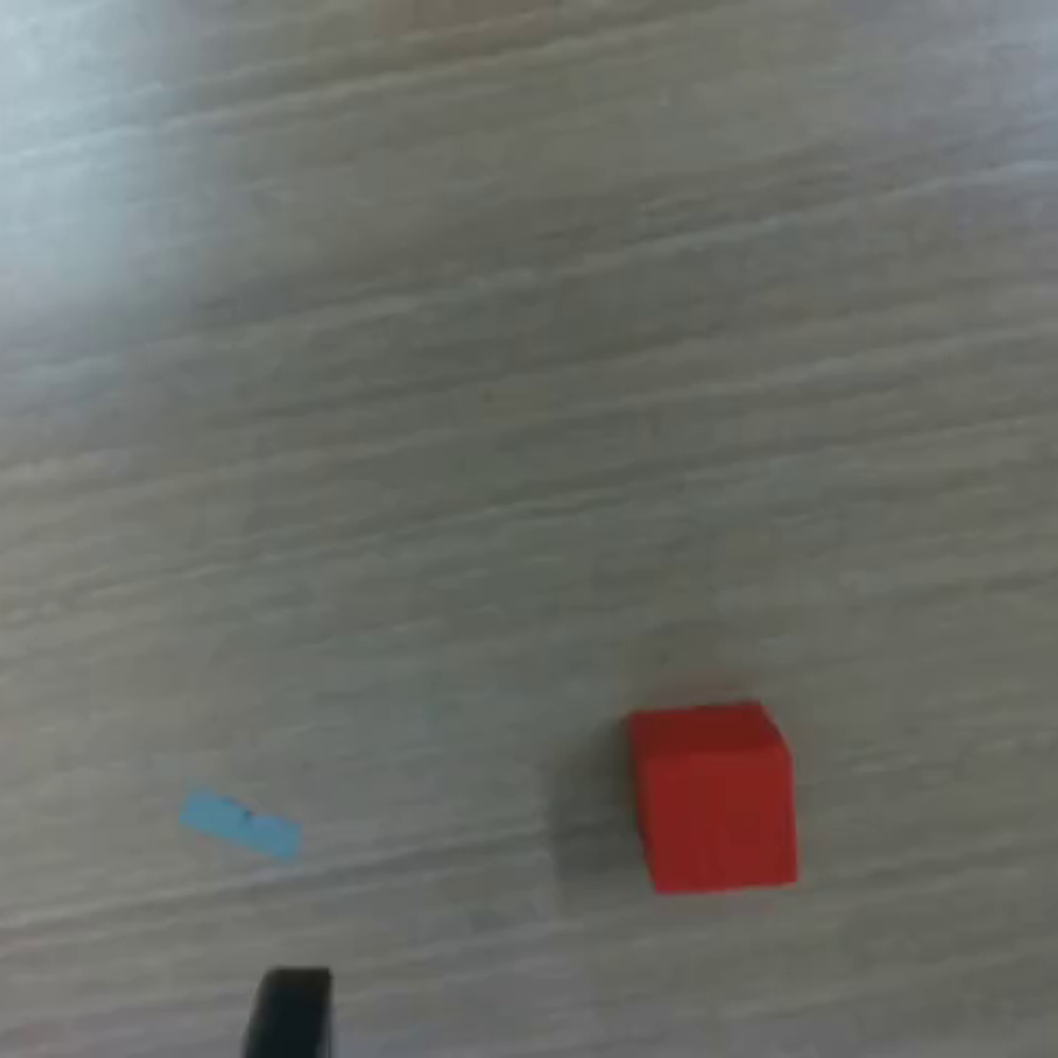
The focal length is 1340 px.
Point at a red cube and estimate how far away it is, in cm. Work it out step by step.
Location: (715, 761)
Edges: (706, 707), (723, 889)
Size in pixels = √((723 − 706)² + (889 − 707)²) = 183 px
Actual size ≈ 3.4 cm
Depth = focal length × actual size / size in pixels = 1340 × 3.4 / 183 = 24.9 cm
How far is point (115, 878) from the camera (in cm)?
26.2
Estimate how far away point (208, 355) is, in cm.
24.3
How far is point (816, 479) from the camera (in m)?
0.25
